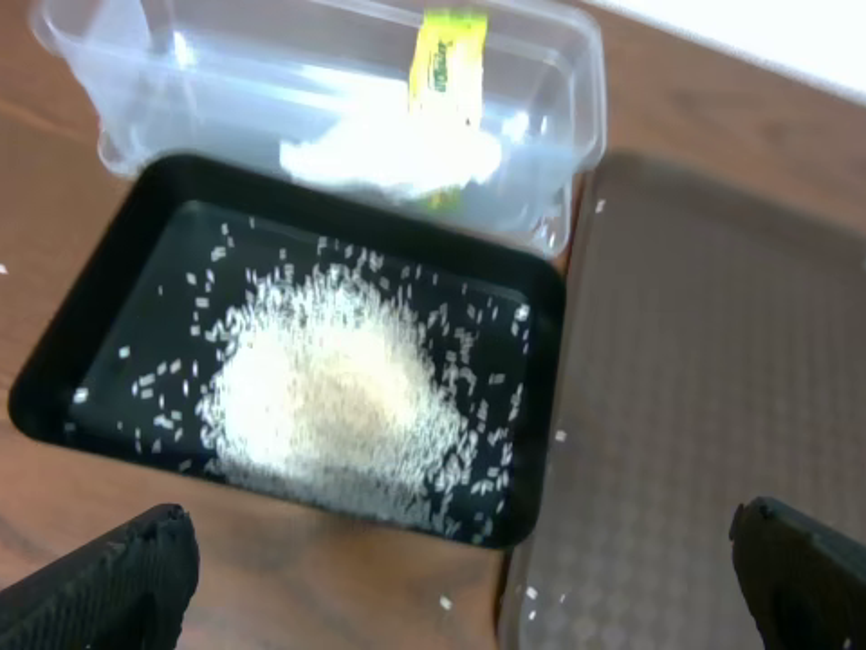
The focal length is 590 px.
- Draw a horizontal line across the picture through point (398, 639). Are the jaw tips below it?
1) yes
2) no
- 2
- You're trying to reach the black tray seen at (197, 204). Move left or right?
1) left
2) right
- 1
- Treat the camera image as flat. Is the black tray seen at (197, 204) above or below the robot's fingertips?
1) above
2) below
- 1
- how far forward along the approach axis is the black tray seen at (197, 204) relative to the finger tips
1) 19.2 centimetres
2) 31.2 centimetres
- 2
